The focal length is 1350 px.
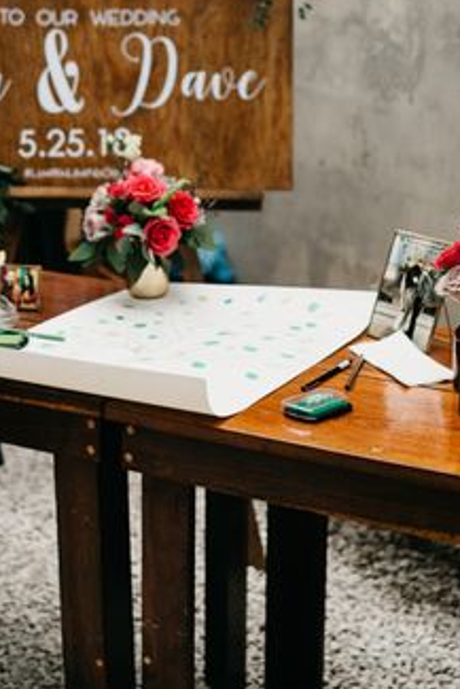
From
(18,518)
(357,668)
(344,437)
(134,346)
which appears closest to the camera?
(344,437)

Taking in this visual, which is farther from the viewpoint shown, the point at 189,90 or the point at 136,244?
the point at 189,90

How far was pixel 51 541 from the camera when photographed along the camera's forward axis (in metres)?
3.88

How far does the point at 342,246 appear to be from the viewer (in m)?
4.66

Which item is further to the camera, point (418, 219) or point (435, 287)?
point (418, 219)

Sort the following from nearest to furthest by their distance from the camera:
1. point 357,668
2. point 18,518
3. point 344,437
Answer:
point 344,437 < point 357,668 < point 18,518

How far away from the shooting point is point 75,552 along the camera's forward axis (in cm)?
248

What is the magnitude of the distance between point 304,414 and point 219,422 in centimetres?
14

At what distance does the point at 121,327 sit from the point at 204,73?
944 mm

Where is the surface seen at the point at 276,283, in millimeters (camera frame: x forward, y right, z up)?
(4951, 171, 225)

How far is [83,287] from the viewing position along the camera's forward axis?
300 cm

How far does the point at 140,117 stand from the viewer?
3365 mm

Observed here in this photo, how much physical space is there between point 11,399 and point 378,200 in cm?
231

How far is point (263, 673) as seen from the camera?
3.13 m

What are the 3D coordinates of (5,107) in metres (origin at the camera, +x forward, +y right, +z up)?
(3.36, -0.57, 0.60)

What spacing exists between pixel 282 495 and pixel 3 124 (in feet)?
5.10

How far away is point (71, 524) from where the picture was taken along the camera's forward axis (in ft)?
8.09

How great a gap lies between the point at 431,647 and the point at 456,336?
3.66ft

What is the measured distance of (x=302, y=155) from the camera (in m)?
4.74

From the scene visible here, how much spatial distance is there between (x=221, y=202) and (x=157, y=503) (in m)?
1.26

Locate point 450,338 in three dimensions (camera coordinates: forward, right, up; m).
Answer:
(2.68, 0.43, 0.01)

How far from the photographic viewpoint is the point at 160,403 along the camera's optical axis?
2.25 meters

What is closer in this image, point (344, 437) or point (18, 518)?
point (344, 437)
